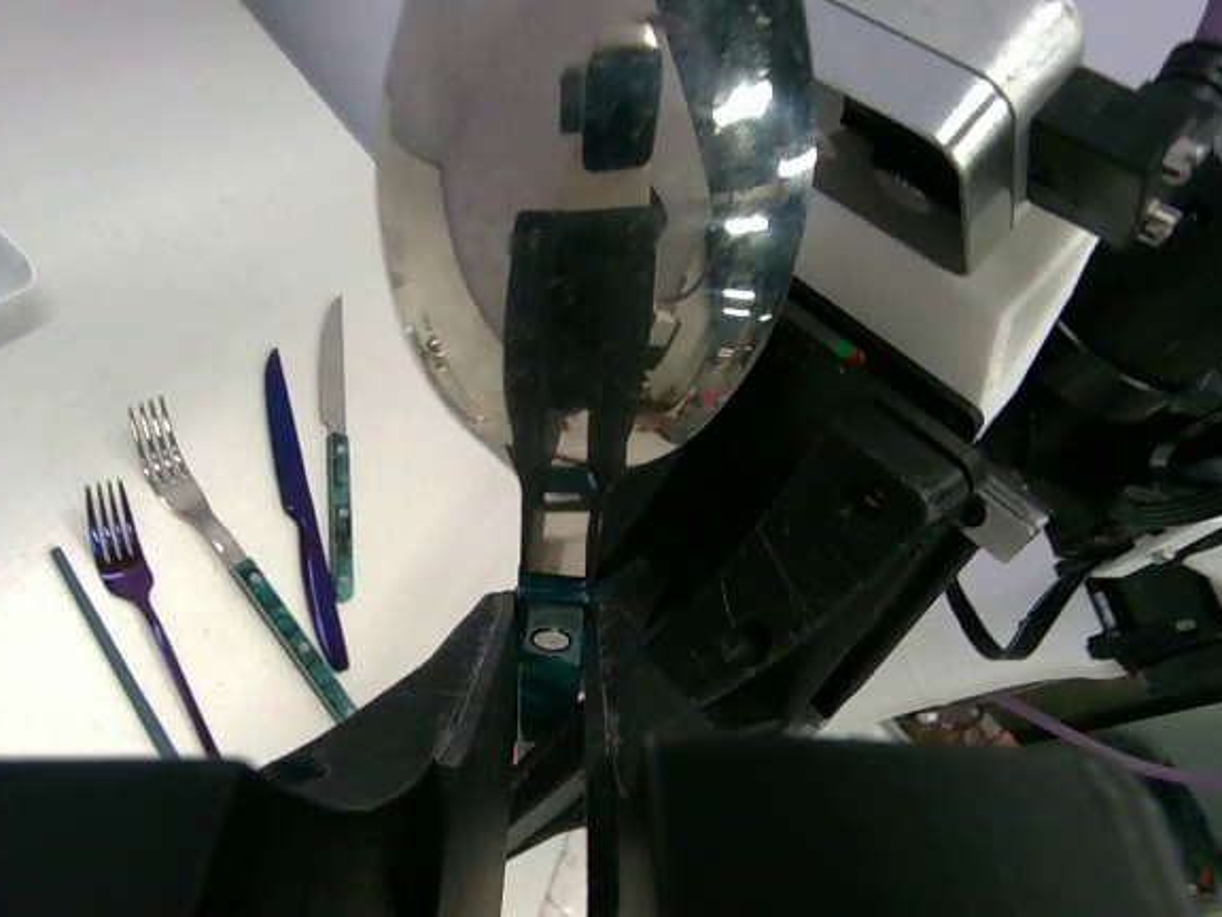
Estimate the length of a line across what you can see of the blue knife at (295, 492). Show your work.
True size: about 19.7 cm
Opposite edges: (266, 366), (336, 668)
Size in pixels = sqrt((336 - 266)^2 + (668 - 366)^2) = 310 px
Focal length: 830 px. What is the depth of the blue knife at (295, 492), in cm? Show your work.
Depth = focal length * true size / size in pixels = 830 * 19.7 / 310 = 52.7 cm
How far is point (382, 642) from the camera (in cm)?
51.2
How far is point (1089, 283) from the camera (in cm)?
16.9
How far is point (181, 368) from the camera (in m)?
0.48
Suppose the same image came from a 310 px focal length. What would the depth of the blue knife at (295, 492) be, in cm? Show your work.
Depth = focal length * true size / size in pixels = 310 * 19.7 / 310 = 19.7 cm
